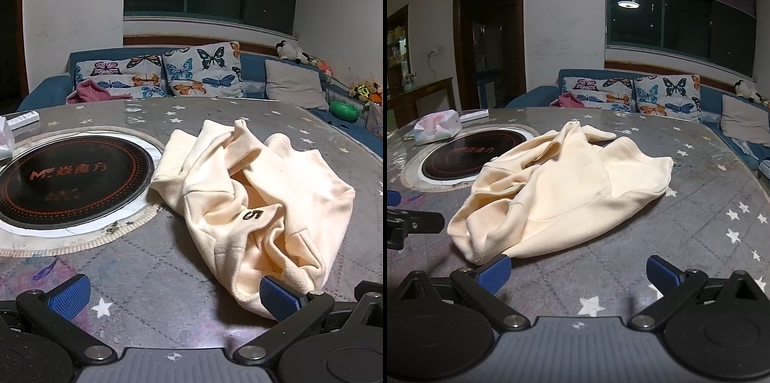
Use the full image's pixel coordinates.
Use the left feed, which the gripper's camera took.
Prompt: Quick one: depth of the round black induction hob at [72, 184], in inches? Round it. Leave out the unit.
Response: 12

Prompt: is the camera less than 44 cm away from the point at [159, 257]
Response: yes

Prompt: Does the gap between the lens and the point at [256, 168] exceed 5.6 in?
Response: yes

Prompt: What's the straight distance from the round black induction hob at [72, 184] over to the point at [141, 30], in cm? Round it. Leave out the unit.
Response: 232

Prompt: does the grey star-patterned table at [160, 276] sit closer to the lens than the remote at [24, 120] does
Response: yes

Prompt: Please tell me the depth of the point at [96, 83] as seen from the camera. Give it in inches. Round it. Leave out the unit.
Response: 62

